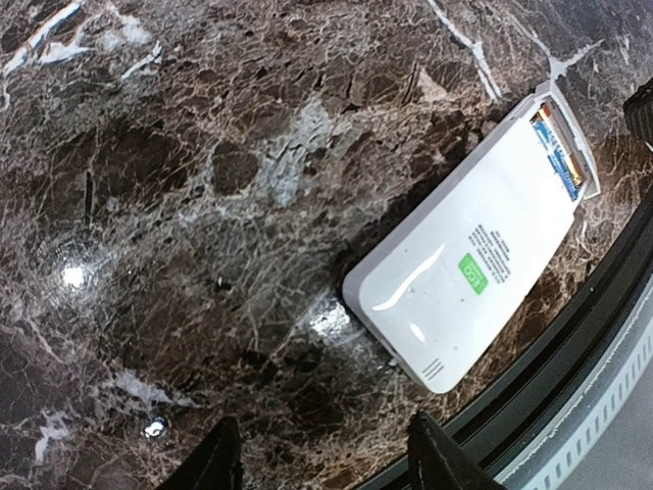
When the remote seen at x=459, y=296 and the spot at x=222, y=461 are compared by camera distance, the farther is the remote seen at x=459, y=296.
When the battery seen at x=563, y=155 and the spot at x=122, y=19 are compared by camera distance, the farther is the battery seen at x=563, y=155.
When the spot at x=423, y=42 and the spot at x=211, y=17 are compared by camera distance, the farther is the spot at x=423, y=42.
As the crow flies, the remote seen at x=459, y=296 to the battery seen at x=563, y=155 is 87 mm.
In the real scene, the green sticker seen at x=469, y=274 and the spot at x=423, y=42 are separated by 97 mm, point to point.
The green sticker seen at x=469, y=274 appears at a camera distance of 110 mm.
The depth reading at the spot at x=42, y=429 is 88 mm.
